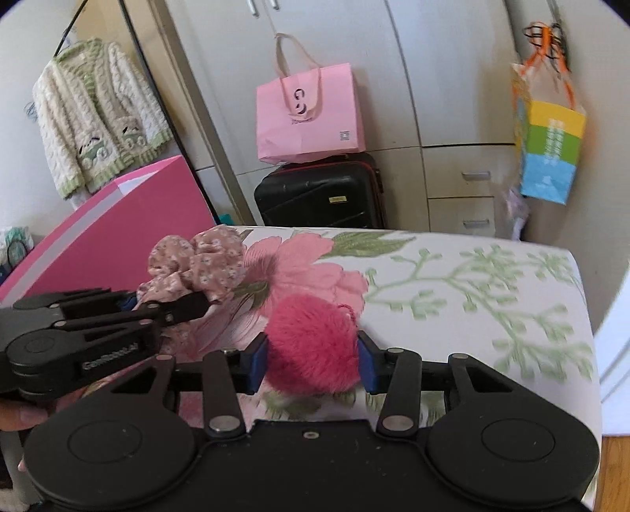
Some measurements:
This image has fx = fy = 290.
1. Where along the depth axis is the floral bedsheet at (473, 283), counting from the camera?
0.19 meters
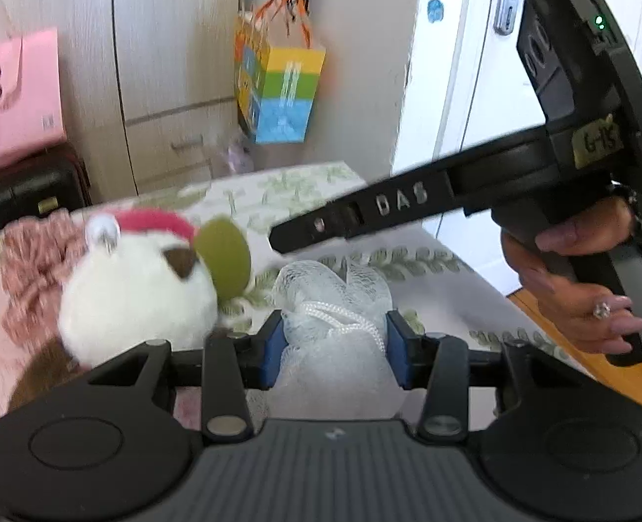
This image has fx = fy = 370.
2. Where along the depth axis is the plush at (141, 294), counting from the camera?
0.15 meters
